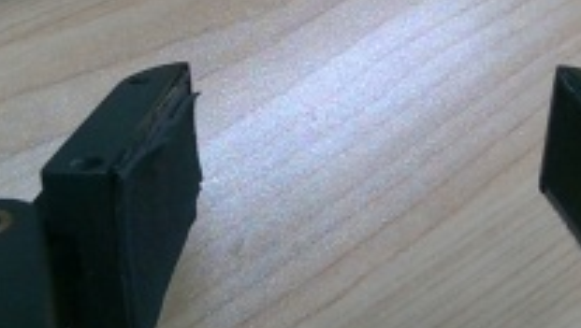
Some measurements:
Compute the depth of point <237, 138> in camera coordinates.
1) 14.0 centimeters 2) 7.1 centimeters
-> 1) 14.0 centimeters
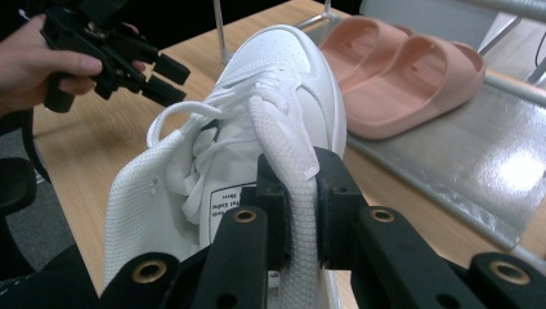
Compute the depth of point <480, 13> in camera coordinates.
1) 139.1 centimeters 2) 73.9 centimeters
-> 1) 139.1 centimeters
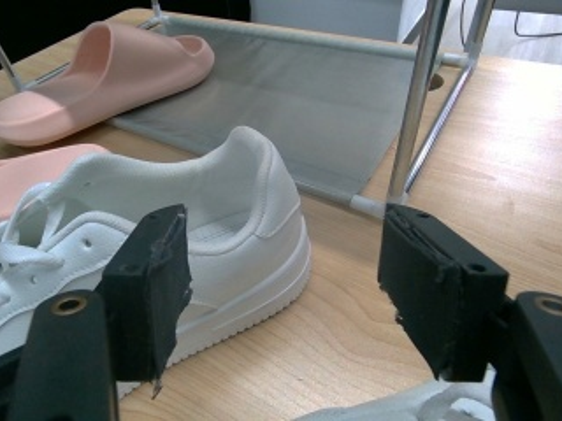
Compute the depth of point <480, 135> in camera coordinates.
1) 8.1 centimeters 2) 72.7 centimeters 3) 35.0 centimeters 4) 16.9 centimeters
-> 3) 35.0 centimeters
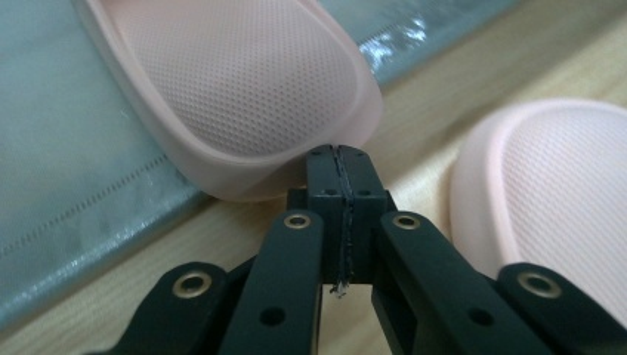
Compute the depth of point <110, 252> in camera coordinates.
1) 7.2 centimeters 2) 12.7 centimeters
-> 2) 12.7 centimeters
